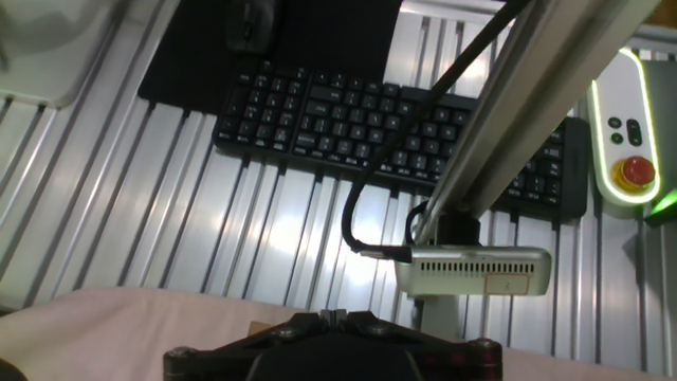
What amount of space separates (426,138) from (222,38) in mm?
267

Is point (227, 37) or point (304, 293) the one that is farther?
point (227, 37)

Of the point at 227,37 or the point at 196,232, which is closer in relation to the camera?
the point at 196,232

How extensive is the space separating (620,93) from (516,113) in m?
0.362

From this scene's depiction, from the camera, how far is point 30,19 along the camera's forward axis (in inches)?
22.27

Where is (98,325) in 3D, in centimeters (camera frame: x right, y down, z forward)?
(-21.9, 12.6, 43.4)

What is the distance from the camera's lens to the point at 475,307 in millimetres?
446

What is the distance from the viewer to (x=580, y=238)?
1.538 feet

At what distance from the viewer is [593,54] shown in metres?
0.165

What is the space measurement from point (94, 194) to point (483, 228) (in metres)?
0.397

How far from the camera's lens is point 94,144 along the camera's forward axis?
514 millimetres

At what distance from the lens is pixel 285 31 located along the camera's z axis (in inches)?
22.21

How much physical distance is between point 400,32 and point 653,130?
286mm

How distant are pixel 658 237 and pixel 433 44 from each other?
0.308 meters

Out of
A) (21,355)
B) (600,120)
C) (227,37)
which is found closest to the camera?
(21,355)

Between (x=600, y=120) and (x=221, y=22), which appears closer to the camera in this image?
(x=600, y=120)

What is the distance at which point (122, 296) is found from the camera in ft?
1.447

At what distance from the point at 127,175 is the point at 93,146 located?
0.174 ft

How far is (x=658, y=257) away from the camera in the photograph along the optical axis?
1.508 feet

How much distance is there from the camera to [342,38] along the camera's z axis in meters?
0.560

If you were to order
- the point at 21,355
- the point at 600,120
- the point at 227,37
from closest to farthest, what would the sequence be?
the point at 21,355 → the point at 600,120 → the point at 227,37

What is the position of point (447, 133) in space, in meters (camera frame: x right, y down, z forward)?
(0.108, -0.053, 0.486)

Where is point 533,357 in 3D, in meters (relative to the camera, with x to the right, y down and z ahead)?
(0.169, 0.150, 0.423)
